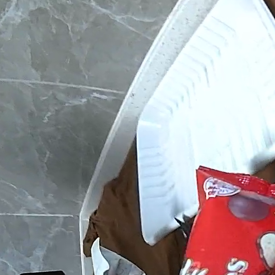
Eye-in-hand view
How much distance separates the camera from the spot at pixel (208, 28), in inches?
12.0 inches
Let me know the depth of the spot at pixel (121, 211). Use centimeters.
54.2 centimeters
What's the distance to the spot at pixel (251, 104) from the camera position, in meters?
0.243 meters
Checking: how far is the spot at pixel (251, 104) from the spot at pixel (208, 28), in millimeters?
116 millimeters
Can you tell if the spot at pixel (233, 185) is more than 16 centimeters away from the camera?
no
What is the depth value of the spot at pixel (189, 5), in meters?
0.297 meters
